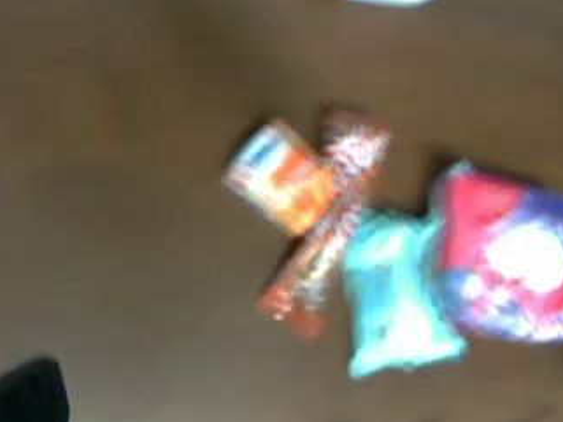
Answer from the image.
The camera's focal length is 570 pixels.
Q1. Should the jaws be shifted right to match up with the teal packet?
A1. yes

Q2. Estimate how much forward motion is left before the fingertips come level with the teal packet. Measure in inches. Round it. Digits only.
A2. 10

